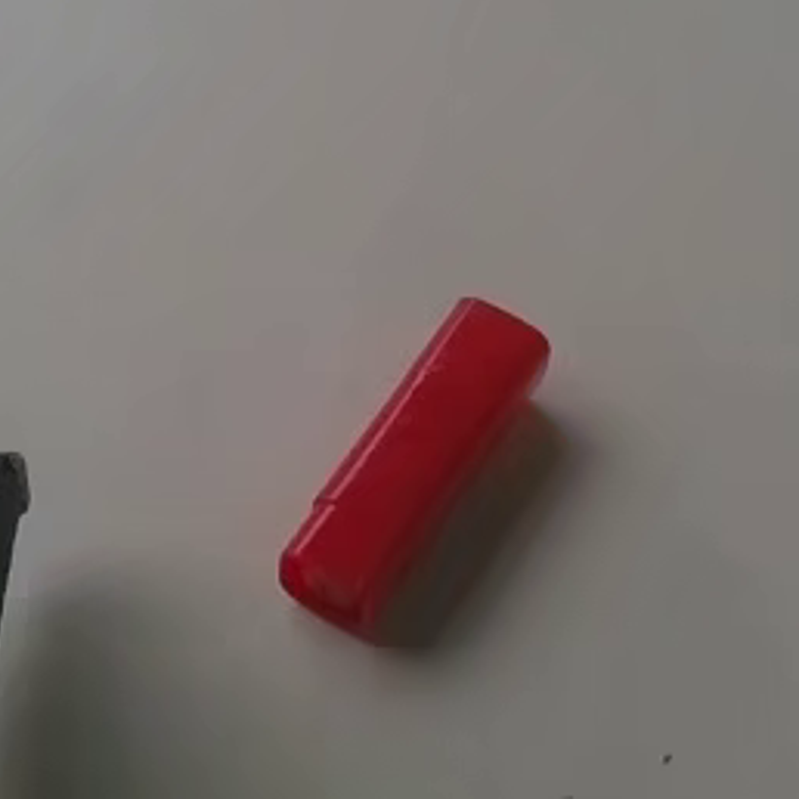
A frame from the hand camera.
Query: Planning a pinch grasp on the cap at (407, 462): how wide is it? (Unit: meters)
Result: Probably around 0.010 meters.
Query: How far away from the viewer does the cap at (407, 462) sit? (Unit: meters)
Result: That's 0.108 meters.
